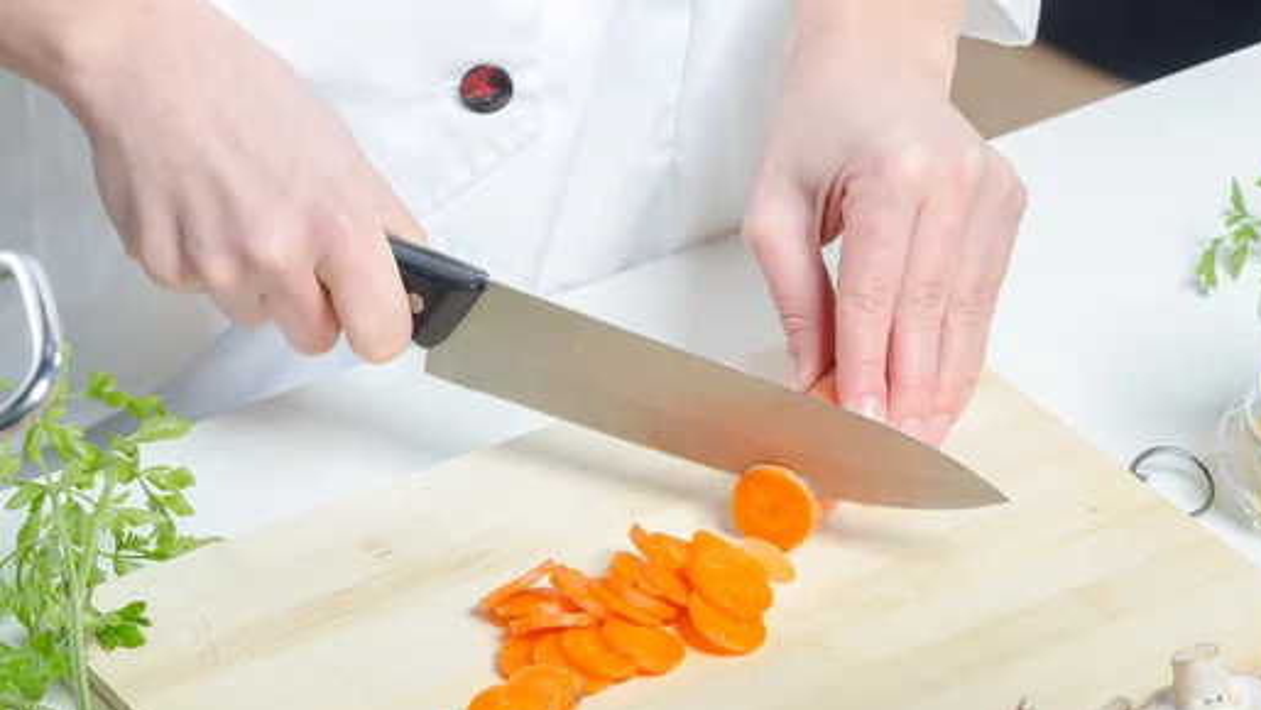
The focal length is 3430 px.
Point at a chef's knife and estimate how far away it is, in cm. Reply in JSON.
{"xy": [664, 395], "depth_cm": 124.0}
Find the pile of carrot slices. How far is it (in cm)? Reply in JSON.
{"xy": [606, 630], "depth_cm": 117.4}
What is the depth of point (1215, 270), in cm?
138.8
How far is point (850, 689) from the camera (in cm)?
116.4
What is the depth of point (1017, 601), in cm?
120.1
